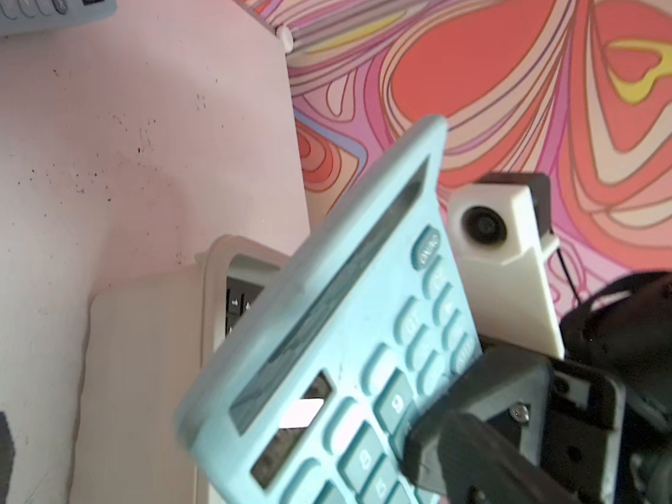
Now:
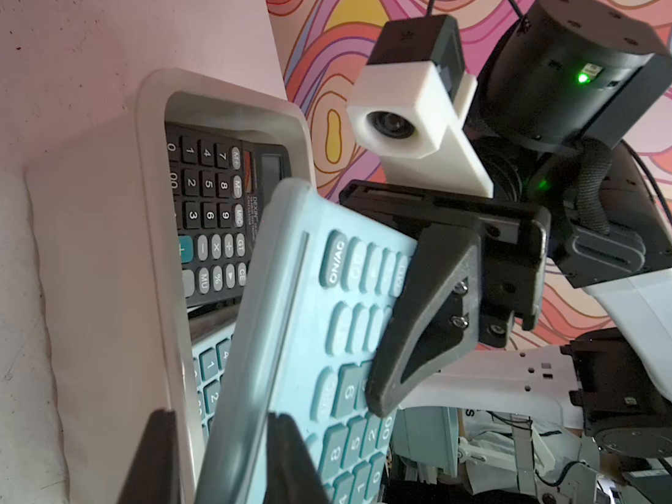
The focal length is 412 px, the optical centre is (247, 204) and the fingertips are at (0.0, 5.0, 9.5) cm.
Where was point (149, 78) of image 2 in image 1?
[219, 240]
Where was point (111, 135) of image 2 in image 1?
[179, 282]
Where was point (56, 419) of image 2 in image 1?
out of view
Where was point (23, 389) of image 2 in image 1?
out of view
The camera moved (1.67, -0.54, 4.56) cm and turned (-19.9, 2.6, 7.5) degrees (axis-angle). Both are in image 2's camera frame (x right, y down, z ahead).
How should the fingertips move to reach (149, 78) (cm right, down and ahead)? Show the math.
Match in image 1: (219, 240)
Lens distortion: small
Corrected for the turn = (219, 240) rotated by (19.9, -2.6, -7.5) degrees = (194, 99)
Disparity in x = 194 - 149 = 45 px
Pixels from centre = 194 - 247 = -53 px
Depth = (focal length * move right - pixels from centre * move ahead) / disparity = (412 * 1.67 - (-53) * 4.56) / 45 = (688.04 - (-241.68)) / 45 = 929.72 / 45 = 20.7 cm
Right of the camera: about -4.9 cm
Down from the camera: about -6.0 cm
Offset = (right, down, depth) - fingertips = (-4.9, -6.0, 20.7) - (0.0, 5.0, 9.5) = (-4.9, -11.0, 11.2) cm
Is that point where the fingertips would close? no
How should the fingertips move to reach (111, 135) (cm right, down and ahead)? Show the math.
Match in image 1: (179, 282)
Lens distortion: small
Corrected for the turn = (179, 282) rotated by (19.9, -2.6, -7.5) degrees = (162, 147)
Disparity in x = 162 - 111 = 51 px
Pixels from centre = 162 - 247 = -85 px
Depth = (focal length * move right - pixels from centre * move ahead) / disparity = (412 * 1.67 - (-85) * 4.56) / 51 = (688.04 - (-387.6)) / 51 = 1075.64 / 51 = 21.1 cm
Right of the camera: about -7.0 cm
Down from the camera: about -3.3 cm
Offset = (right, down, depth) - fingertips = (-7.0, -3.3, 21.1) - (0.0, 5.0, 9.5) = (-7.0, -8.3, 11.6) cm
Is that point where the fingertips would close? no
